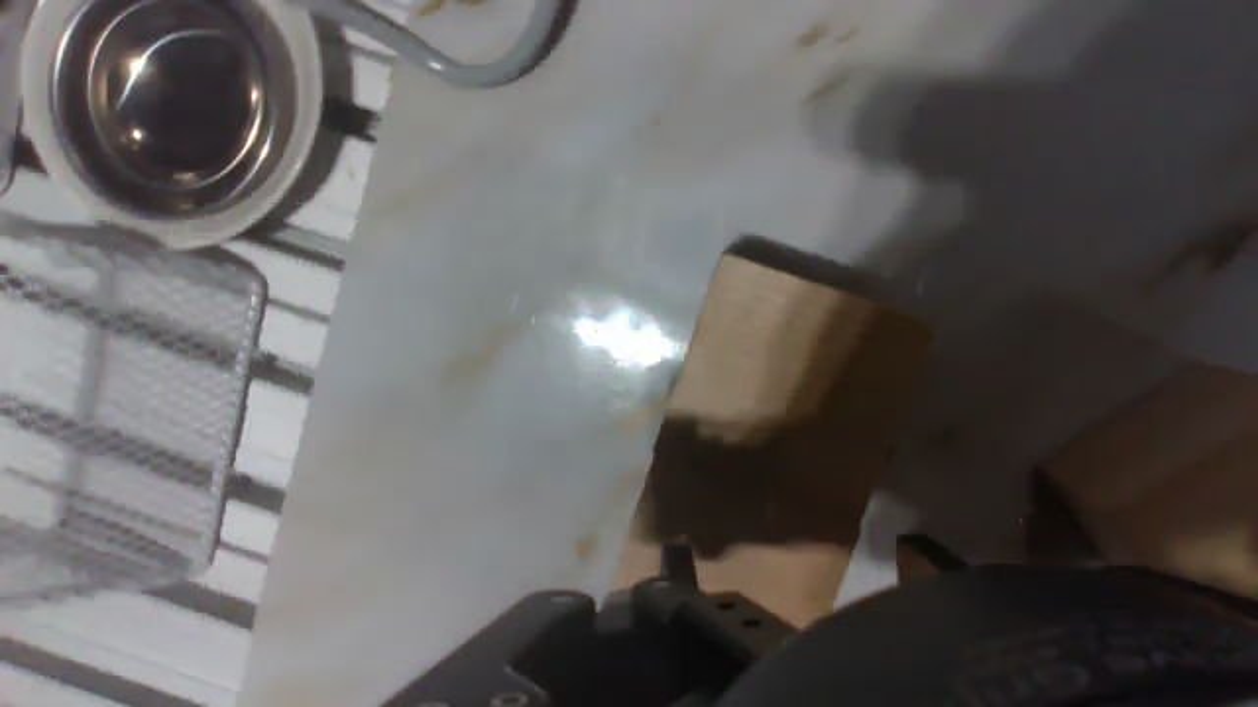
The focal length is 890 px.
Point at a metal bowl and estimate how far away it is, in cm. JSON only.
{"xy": [181, 101], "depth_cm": 29.9}
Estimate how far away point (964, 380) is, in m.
0.29
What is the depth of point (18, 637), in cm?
33.6
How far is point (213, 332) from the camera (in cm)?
30.8
